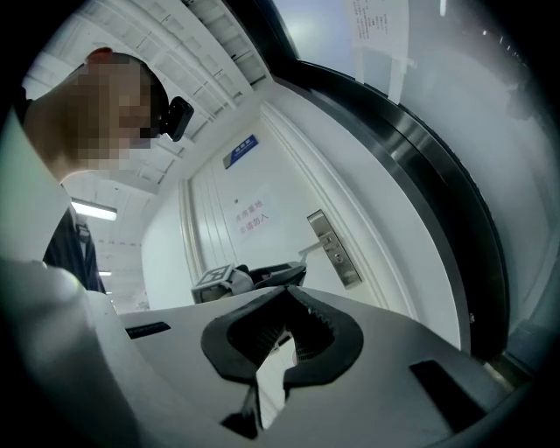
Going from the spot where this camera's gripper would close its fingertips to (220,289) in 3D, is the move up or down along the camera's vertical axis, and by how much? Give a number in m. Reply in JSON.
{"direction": "down", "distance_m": 0.042}

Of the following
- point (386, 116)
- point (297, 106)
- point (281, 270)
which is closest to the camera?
point (281, 270)

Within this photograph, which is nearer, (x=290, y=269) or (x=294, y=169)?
(x=290, y=269)

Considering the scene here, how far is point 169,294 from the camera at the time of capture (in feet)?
2.80

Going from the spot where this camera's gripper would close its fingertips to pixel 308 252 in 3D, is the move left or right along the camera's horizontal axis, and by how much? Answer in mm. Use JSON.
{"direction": "right", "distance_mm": 117}

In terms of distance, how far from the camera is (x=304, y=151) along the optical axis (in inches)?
22.27

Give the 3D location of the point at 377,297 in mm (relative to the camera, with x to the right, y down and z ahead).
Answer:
(348, 273, 380)

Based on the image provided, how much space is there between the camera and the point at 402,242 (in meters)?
0.37

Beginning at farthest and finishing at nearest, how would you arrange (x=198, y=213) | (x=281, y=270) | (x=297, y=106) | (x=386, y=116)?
1. (x=198, y=213)
2. (x=297, y=106)
3. (x=386, y=116)
4. (x=281, y=270)

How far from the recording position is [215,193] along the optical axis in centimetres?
81.6

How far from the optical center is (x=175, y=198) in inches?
40.07

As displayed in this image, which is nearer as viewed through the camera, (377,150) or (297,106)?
(377,150)

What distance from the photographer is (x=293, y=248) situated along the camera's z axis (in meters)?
0.56

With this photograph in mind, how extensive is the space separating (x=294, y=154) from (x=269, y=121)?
0.37 metres

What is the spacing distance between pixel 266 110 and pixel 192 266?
1.15 m

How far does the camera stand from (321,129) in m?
0.57

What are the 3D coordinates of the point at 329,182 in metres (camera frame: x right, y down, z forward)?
(0.190, -0.158, 0.496)

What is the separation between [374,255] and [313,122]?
2.249ft

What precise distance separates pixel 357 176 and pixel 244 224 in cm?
57.2

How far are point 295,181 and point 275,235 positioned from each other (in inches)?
10.70

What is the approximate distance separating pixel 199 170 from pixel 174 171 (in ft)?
1.76

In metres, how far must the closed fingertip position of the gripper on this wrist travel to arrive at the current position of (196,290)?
0.14

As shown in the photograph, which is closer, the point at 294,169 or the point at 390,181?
the point at 390,181

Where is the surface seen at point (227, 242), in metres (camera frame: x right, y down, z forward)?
(-0.305, 0.116, 0.704)

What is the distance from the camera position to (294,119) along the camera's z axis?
647 millimetres

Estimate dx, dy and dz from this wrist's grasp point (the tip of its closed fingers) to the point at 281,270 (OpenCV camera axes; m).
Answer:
(0.007, 0.028, 0.105)

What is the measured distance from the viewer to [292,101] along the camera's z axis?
27.10 inches
